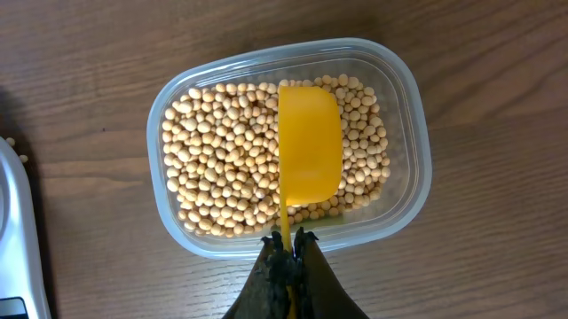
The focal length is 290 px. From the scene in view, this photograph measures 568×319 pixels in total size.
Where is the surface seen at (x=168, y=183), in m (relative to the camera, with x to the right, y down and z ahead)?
(-0.067, 0.016, 0.171)

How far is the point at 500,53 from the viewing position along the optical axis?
221mm

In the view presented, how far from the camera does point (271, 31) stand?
0.240 metres

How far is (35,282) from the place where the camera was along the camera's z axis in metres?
0.241

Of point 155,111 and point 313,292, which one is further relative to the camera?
point 155,111

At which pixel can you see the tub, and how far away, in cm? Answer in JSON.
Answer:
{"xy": [406, 115], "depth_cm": 16.1}

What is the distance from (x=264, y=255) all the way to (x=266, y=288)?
0.058 feet

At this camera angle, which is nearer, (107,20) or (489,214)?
(489,214)

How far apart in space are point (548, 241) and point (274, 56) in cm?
24.4

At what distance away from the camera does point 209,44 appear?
0.804 feet

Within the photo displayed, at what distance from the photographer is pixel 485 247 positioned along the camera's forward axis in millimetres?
220

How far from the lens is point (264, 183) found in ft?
0.584

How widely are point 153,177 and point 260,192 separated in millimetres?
64

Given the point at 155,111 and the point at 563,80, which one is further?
the point at 563,80

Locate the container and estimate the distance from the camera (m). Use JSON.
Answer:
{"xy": [413, 133], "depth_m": 0.158}

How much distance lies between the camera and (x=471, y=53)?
0.734 ft

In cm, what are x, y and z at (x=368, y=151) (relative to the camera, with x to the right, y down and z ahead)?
(5.8, -0.4, 19.0)

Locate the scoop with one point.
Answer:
[309, 141]

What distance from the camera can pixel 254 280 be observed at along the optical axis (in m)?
0.072

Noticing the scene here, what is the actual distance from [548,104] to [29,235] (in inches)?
17.01
